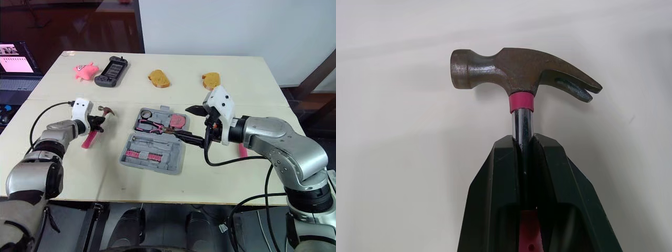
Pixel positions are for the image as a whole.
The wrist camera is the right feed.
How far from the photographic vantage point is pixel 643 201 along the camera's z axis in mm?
109

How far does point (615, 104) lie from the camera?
13.3 centimetres

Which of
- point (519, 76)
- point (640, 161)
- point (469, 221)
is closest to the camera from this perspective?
point (469, 221)

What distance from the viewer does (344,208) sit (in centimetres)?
10.3

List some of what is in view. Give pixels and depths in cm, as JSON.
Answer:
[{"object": "hammer", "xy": [514, 71], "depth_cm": 9.9}]

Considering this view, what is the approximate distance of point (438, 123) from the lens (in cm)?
12.0

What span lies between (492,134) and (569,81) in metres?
0.050

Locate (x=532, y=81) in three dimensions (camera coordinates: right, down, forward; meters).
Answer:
(0.013, -0.021, 0.098)

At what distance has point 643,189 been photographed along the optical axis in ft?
0.367

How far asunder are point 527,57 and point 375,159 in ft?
0.319

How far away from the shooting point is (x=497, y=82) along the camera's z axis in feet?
0.341

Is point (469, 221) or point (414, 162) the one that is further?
point (414, 162)

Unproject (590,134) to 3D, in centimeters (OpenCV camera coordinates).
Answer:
(5.2, 0.5, 12.4)

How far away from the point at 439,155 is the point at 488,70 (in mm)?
53

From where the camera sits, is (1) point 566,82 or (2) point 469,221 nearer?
(2) point 469,221

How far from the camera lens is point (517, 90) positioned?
9.7cm

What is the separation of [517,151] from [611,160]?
62 mm

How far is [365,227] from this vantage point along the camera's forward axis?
0.328 feet
